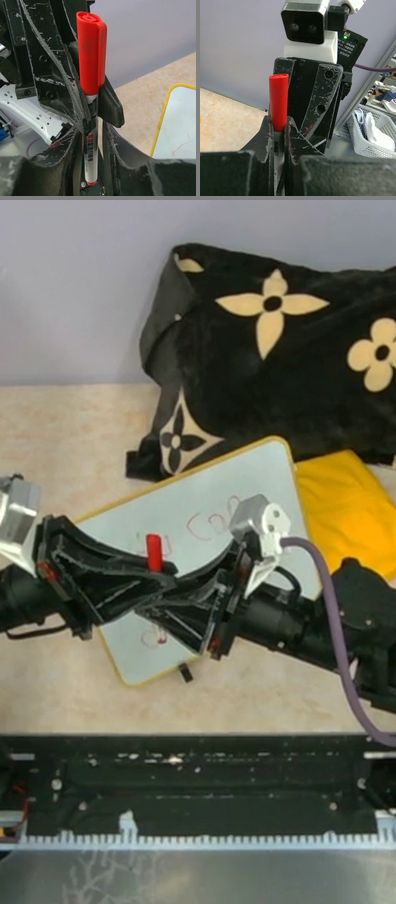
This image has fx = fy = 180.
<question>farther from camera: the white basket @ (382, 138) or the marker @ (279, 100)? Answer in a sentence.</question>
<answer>For the white basket @ (382, 138) versus the marker @ (279, 100), the deeper object is the white basket.</answer>
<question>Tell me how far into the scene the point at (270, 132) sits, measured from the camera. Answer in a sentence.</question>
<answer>The distance from the camera to the point at (270, 132) is 10.8 cm.</answer>
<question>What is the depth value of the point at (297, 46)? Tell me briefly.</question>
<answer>The point at (297, 46) is at a depth of 19.6 cm.</answer>
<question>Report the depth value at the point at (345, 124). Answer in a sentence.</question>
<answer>The picture puts the point at (345, 124) at a depth of 100.0 cm.</answer>
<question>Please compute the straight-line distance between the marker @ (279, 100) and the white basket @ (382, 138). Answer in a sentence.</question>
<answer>The segment joining the marker @ (279, 100) and the white basket @ (382, 138) has a length of 88.7 cm.</answer>
